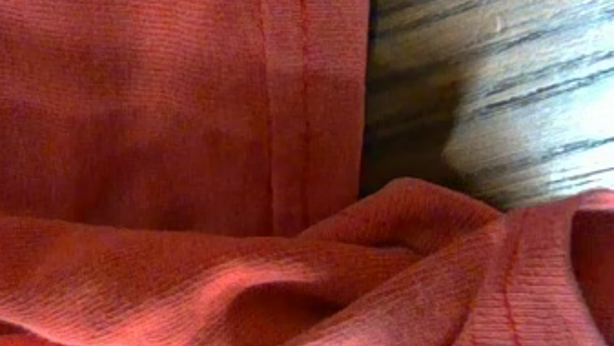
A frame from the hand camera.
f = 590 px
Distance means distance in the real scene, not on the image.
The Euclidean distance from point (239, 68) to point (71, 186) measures 3.7 centimeters.
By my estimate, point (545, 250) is 8.0 centimeters from the camera.
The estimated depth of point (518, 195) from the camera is 10.1 centimeters.
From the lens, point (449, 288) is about 8.7 centimeters away.
